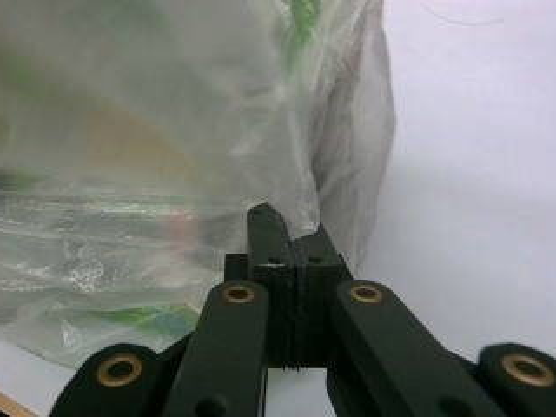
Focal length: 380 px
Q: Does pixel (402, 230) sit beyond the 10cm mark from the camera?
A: yes
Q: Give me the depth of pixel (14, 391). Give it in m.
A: 0.147m from the camera.
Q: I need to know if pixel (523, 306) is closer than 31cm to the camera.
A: yes
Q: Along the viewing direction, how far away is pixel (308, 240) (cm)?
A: 9.5cm, roughly.
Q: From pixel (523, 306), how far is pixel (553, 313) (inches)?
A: 0.4in or so.
